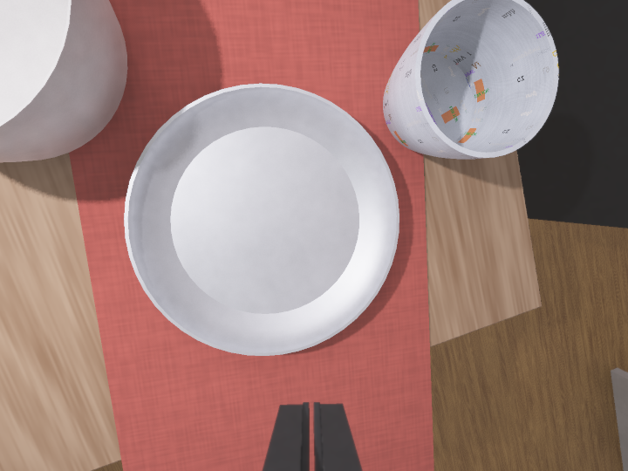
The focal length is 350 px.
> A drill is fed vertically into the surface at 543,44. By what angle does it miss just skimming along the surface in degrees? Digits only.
2
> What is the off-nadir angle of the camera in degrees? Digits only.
13
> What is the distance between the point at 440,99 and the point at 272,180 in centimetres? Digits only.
15.8
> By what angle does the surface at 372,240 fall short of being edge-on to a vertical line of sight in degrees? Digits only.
56
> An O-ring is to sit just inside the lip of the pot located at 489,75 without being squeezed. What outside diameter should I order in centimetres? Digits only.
9.6
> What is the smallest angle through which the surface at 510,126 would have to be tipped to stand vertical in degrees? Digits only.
5
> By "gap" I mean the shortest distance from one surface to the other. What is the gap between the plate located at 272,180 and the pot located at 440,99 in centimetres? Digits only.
2.0
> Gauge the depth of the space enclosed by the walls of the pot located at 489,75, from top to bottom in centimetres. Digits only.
7.3
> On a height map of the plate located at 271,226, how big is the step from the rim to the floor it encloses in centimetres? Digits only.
2.3
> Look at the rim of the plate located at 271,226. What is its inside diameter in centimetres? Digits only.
20.0
